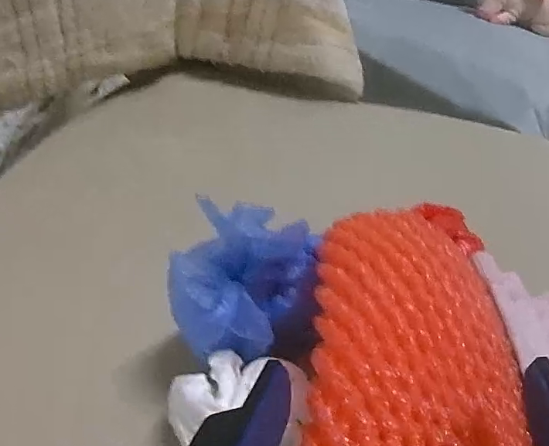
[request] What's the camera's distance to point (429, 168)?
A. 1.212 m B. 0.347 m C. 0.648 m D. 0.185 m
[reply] B
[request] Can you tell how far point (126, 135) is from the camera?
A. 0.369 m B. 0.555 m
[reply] A
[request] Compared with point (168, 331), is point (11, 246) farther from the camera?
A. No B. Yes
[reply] B
